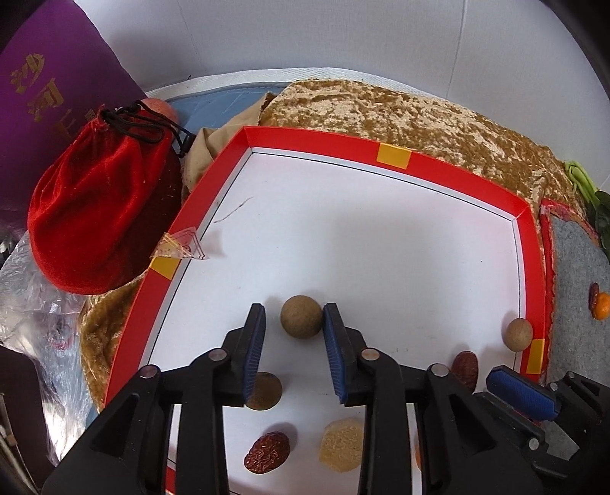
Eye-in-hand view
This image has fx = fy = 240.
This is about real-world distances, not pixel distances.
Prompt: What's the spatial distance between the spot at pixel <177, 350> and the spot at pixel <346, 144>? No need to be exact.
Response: 186 mm

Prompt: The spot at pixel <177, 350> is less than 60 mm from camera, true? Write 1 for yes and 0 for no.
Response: 0

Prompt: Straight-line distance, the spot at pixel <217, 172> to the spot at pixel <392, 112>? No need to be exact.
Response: 186 mm

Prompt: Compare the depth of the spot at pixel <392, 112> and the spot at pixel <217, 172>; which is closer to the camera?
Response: The spot at pixel <217, 172>

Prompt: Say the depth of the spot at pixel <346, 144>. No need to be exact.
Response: 162 mm

